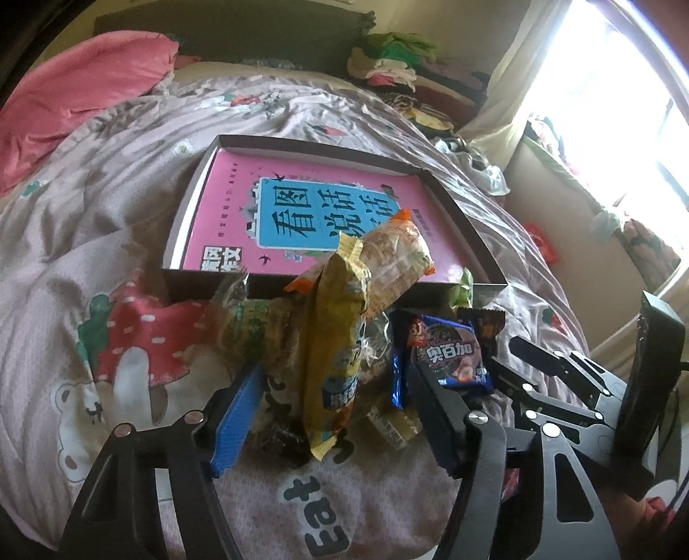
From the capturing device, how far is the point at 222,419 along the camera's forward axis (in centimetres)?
7.1

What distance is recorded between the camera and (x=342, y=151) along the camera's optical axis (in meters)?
0.32

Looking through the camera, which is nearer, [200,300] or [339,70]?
[200,300]

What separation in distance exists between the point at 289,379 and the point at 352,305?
0.222 feet

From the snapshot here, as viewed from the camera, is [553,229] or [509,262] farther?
[553,229]

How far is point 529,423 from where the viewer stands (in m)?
0.09

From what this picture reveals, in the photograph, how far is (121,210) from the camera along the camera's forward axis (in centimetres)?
17.8

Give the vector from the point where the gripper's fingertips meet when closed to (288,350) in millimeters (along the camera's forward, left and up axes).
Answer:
(13, 28, 4)

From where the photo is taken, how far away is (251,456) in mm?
120

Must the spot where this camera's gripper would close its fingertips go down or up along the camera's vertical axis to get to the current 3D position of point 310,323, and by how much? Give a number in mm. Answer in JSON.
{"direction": "up", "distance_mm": 21}

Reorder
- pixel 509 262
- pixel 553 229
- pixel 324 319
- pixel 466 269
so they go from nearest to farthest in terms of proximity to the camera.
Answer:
1. pixel 324 319
2. pixel 466 269
3. pixel 509 262
4. pixel 553 229

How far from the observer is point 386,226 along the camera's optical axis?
6.80 inches

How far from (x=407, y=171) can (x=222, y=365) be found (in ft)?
1.15

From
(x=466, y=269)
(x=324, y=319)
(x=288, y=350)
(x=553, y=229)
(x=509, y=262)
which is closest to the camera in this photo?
(x=324, y=319)

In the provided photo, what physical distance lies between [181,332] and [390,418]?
135 millimetres

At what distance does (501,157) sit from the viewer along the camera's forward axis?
1.36 metres

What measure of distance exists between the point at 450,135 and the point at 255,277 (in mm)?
1793

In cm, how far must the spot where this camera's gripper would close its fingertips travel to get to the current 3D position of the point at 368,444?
6.2

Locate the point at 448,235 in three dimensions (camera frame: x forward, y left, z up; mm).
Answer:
(305, -135, 74)

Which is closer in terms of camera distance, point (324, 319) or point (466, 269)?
point (324, 319)

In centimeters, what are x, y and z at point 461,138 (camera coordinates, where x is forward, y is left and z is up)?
(131.2, -75.4, 96.7)

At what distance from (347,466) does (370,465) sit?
0.049 ft

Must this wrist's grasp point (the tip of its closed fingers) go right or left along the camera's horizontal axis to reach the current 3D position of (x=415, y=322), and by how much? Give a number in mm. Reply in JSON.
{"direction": "right", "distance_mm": 50}

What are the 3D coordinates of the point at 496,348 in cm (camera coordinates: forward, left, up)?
(17.0, -11.6, -3.9)

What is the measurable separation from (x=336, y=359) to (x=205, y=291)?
0.309ft

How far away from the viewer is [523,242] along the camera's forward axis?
0.38 m

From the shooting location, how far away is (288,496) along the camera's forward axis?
11.3 centimetres
